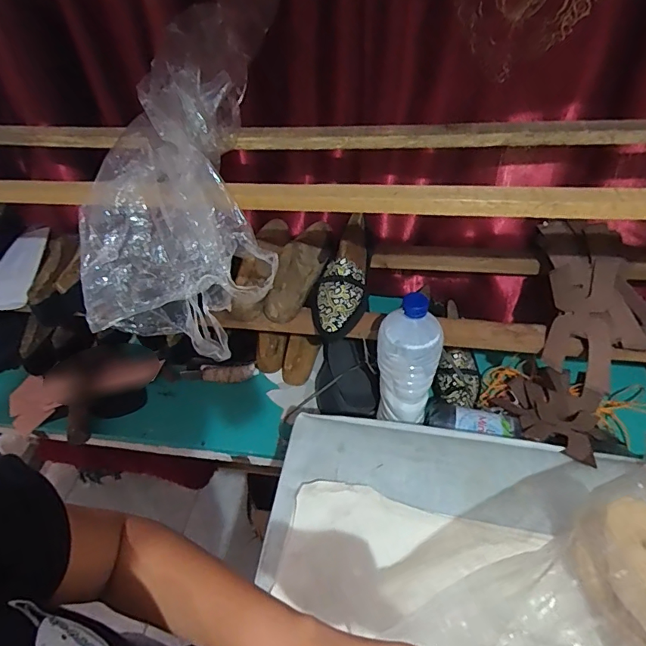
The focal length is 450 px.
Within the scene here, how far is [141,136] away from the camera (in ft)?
1.58

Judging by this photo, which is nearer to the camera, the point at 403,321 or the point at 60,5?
the point at 403,321

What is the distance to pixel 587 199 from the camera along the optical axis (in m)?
0.47

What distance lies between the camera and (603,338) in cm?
63.4

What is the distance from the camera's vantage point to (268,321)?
2.354ft

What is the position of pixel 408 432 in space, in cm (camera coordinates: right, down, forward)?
(11.8, 15.1, 63.1)

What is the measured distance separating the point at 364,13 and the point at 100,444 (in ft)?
2.71

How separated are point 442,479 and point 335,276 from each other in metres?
0.32

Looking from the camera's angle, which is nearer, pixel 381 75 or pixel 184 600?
pixel 184 600

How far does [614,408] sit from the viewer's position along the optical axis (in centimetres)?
79.2

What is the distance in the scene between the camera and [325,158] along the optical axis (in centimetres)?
76.0

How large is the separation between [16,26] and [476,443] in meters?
1.01

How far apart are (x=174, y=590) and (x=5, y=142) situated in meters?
0.69

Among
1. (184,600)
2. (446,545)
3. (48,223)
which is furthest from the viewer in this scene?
(48,223)

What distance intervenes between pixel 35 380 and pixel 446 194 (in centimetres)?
84.7

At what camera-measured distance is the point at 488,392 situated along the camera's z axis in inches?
32.74

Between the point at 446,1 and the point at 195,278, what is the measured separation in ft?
1.70

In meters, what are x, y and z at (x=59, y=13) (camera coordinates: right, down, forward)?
(-0.408, -0.480, 0.667)

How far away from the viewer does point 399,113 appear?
70.9cm

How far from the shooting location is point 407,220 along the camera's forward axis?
827 mm

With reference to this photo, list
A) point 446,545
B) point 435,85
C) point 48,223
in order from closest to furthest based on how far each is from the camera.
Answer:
point 446,545, point 435,85, point 48,223

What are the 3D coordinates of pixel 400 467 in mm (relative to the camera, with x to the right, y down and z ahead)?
(101, 188, 598)

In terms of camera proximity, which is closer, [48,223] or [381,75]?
[381,75]
